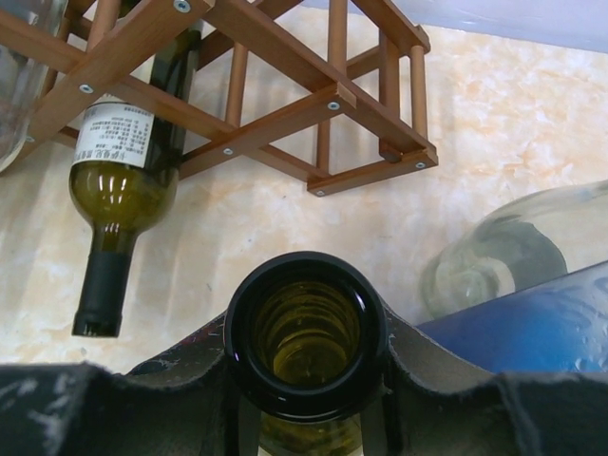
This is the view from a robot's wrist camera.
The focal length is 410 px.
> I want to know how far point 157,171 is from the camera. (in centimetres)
30.5 centimetres, roughly.
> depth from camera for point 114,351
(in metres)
It's about 0.357 metres away.
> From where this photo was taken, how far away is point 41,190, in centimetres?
I'd estimate 40.1 centimetres.
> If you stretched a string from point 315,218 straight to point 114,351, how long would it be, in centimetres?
Best guess: 21.2 centimetres.
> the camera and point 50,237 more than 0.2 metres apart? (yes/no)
Yes.
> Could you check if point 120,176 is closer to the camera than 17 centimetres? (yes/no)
No.
